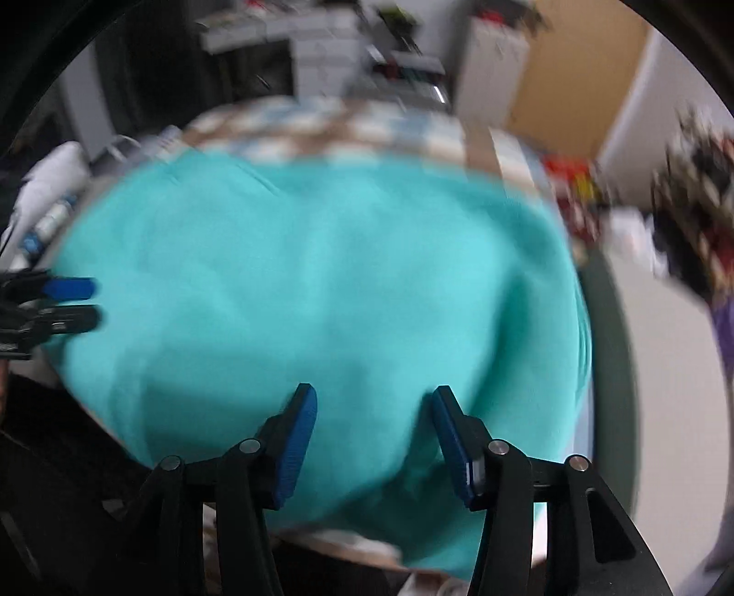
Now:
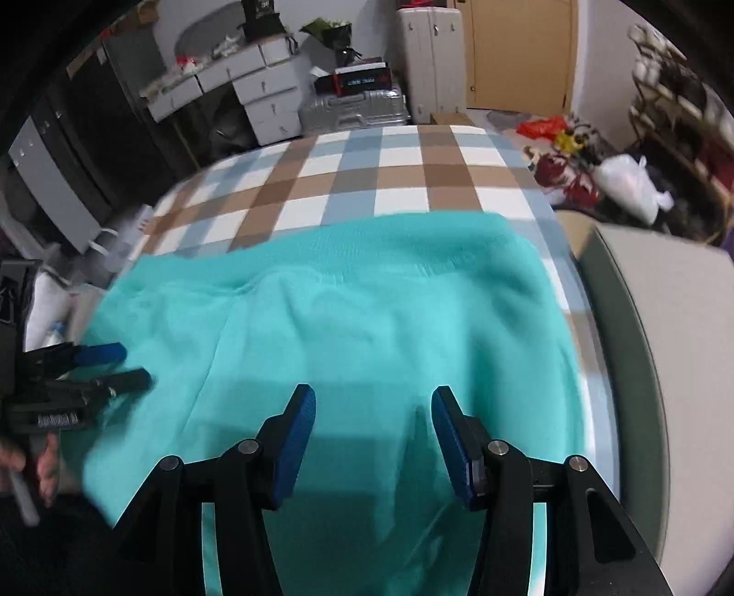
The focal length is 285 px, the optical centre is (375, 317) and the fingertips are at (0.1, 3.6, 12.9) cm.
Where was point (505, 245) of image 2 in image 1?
[538, 226]
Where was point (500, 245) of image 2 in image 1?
[534, 226]
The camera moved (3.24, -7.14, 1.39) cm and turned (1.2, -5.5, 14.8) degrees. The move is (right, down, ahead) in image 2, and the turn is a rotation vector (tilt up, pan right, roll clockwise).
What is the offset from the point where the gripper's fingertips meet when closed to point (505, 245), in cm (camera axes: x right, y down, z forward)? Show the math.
Same point in image 1: (538, 226)
Lens distortion: too large to triangulate
Depth ≈ 17.2 cm
Right of the camera ≈ 8.7 cm
Down from the camera ≈ -4.8 cm
From the fingertips = (right, down, depth) - fingertips = (8.7, -4.8, 17.2) - (0.1, 3.6, 12.9) = (8.6, -8.4, 4.3) cm
If I closed now, would that point be between the fingertips? no
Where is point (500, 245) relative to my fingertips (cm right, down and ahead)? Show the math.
Same point in image 1: (534, 226)
Lens distortion: too large to triangulate
Depth ≈ 17.4 cm
Right of the camera ≈ 8.4 cm
Down from the camera ≈ -4.8 cm
From the fingertips = (right, down, depth) - fingertips = (8.4, -4.8, 17.4) - (0.1, 3.6, 12.9) = (8.3, -8.4, 4.5) cm
If I closed now, would that point be between the fingertips? no
